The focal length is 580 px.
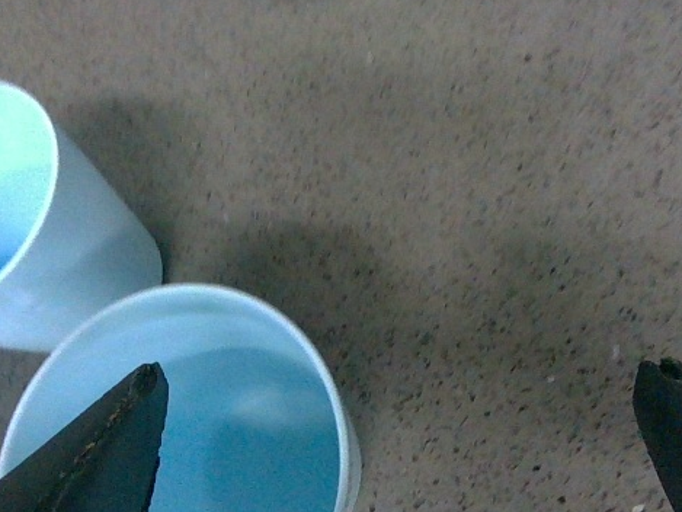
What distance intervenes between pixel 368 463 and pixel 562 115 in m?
0.147

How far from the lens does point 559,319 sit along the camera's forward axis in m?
0.195

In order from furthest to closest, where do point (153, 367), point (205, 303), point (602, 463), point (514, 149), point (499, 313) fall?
point (514, 149) → point (499, 313) → point (602, 463) → point (205, 303) → point (153, 367)

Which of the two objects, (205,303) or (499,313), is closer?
(205,303)

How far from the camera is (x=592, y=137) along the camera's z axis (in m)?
0.215

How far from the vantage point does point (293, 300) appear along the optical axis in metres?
0.215

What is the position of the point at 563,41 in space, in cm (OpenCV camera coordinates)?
(9.0, -8.7, 23.2)

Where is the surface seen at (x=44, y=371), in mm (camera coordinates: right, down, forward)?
(-68, 26, 131)

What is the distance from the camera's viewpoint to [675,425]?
90mm

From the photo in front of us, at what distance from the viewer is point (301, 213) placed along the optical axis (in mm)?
227

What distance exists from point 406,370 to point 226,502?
74 millimetres

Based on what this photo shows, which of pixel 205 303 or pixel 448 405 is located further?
pixel 448 405

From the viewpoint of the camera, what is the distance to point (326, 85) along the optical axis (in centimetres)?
24.5

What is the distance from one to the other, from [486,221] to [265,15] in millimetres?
143

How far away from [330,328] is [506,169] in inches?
3.48

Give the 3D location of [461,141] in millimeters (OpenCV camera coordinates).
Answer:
(47, -44, 225)

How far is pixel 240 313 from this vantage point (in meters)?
0.139

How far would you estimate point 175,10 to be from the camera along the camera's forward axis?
0.907 ft

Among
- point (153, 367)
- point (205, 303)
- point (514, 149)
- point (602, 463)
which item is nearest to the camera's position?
point (153, 367)

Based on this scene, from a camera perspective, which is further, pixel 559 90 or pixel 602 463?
pixel 559 90

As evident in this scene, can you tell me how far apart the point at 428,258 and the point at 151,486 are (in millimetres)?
135

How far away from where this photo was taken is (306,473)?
19.0 centimetres

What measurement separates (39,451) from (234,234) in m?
0.158
